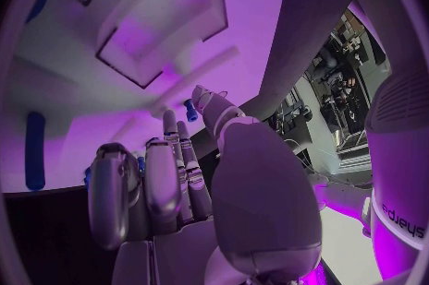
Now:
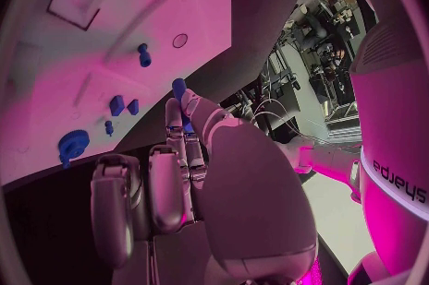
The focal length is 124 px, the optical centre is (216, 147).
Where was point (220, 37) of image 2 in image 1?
[251, 89]
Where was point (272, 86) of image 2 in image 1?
[285, 118]
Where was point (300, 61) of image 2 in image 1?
[311, 91]
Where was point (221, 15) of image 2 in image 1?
[257, 72]
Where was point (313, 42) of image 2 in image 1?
[324, 73]
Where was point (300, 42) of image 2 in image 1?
[311, 73]
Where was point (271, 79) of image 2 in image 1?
[284, 112]
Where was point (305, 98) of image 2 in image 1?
[317, 128]
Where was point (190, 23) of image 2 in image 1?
[232, 81]
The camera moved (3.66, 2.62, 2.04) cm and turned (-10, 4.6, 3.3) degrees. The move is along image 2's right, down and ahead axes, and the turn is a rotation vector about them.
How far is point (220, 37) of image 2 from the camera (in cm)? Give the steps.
In image 1: (251, 89)
Lens distortion: too large to triangulate
Depth ≈ 18.7 cm
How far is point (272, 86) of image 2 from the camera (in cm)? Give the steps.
In image 1: (285, 118)
Lens distortion: too large to triangulate
Depth ≈ 142.8 cm
